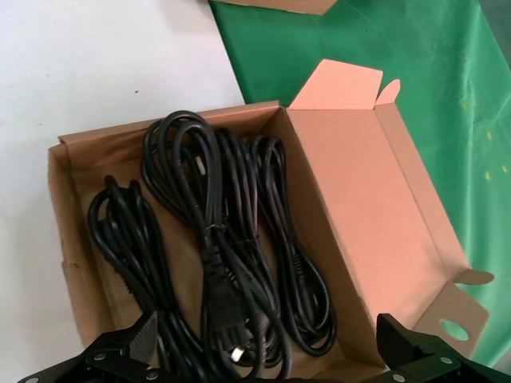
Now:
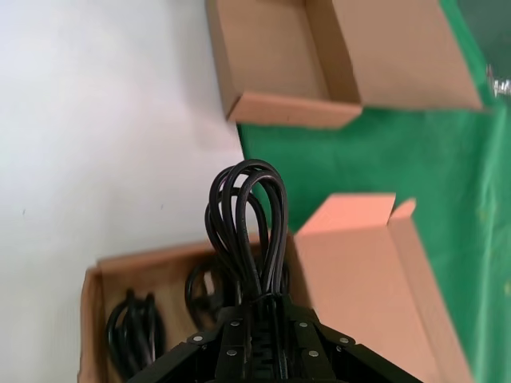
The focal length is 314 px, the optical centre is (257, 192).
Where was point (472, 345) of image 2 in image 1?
[460, 227]
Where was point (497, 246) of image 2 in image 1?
[478, 137]
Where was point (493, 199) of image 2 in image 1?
[472, 93]
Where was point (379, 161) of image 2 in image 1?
[365, 51]
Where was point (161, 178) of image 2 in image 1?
[129, 59]
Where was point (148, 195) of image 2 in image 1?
[116, 78]
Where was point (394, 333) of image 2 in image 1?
[394, 215]
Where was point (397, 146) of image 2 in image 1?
[381, 37]
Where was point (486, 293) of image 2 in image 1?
[470, 180]
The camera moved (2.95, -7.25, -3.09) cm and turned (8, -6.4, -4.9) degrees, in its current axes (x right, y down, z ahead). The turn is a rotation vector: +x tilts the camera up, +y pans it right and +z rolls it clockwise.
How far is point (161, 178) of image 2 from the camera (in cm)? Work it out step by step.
In image 1: (129, 59)
Lens distortion: small
With the camera's turn undone = (129, 59) rotated by (-8, 6.4, 4.9) degrees = (182, 104)
Disparity in y = 104 - 178 = -74 px
Pixels from centre = 104 - 192 = -88 px
Depth = (focal length * move down - pixels from centre * move ahead) / disparity = (314 * (-7.25) - (-88) * (-3.09)) / (-74) = (-2276.5 - 271.92) / (-74) = -2548.42 / (-74) = 34.4 cm
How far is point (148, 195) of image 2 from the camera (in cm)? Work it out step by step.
In image 1: (116, 78)
Lens distortion: small
With the camera's turn undone = (116, 78) rotated by (-8, 6.4, 4.9) degrees = (168, 120)
Disparity in y = 120 - 195 = -75 px
Pixels from centre = 120 - 192 = -72 px
Depth = (focal length * move down - pixels from centre * move ahead) / disparity = (314 * (-7.25) - (-72) * (-3.09)) / (-75) = (-2276.5 - 222.48) / (-75) = -2498.98 / (-75) = 33.3 cm
